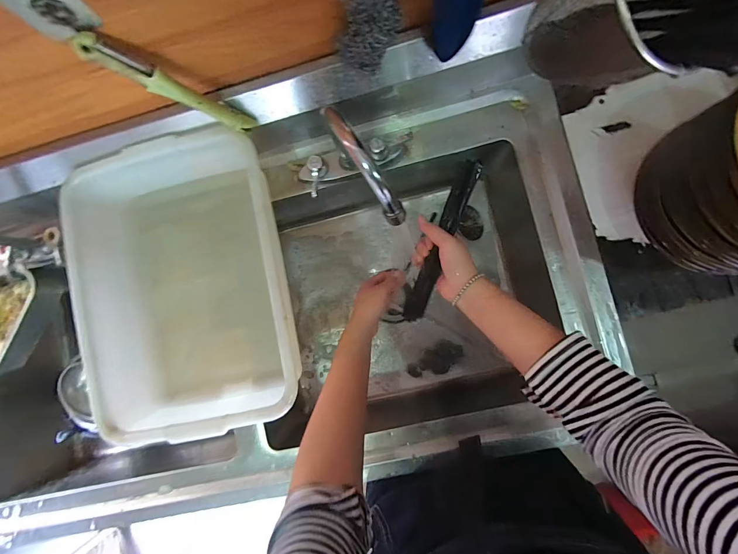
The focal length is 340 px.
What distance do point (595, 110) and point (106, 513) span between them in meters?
1.012

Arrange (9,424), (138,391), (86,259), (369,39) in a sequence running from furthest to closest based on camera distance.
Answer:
(9,424) → (138,391) → (86,259) → (369,39)

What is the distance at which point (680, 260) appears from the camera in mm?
426

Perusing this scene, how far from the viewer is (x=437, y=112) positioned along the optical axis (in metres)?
0.545

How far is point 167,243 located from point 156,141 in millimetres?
157

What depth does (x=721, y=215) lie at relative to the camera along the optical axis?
35.5 cm

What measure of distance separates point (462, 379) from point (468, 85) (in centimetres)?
52.7

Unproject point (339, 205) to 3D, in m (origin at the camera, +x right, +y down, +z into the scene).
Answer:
(-0.064, -0.153, 0.730)

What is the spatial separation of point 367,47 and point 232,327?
1.520ft

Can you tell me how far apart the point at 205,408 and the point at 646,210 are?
0.683 meters

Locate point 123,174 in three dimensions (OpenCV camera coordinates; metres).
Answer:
(-0.367, -0.153, 0.509)

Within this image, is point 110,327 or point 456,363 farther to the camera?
point 456,363

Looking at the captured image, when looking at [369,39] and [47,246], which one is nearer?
[369,39]

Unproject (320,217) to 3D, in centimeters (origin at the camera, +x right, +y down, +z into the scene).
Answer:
(-10.6, -12.8, 73.8)

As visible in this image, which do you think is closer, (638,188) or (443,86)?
(638,188)

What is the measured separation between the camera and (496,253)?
698 mm

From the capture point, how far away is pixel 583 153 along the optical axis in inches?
19.95

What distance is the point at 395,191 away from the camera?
2.304ft

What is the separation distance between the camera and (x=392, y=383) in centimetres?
71.3

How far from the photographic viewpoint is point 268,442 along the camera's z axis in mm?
551

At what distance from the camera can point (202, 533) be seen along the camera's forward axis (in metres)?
1.419

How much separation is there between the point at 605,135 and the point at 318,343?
2.043 feet

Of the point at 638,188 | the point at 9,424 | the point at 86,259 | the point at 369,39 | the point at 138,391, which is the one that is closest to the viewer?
the point at 369,39
